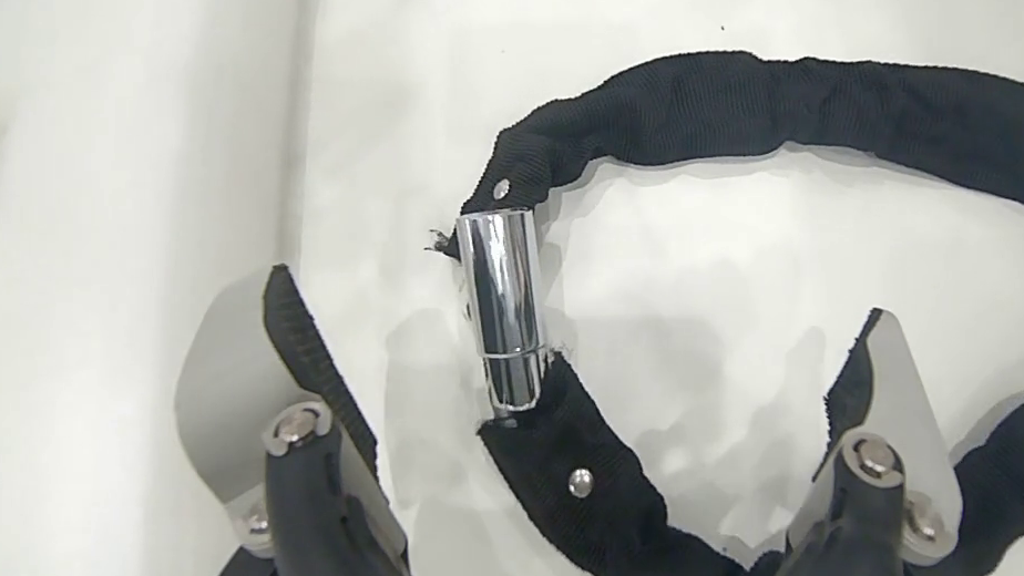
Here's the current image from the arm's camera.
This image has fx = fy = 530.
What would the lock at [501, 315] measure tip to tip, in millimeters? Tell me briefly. The longest measurement of the lock at [501, 315] is around 49 millimeters.
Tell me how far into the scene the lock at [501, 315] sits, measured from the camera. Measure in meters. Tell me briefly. The range from the camera to the lock at [501, 315] is 0.126 meters.
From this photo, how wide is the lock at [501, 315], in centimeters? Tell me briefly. A grasp on the lock at [501, 315] requires a jaw opening of about 1.8 centimeters.
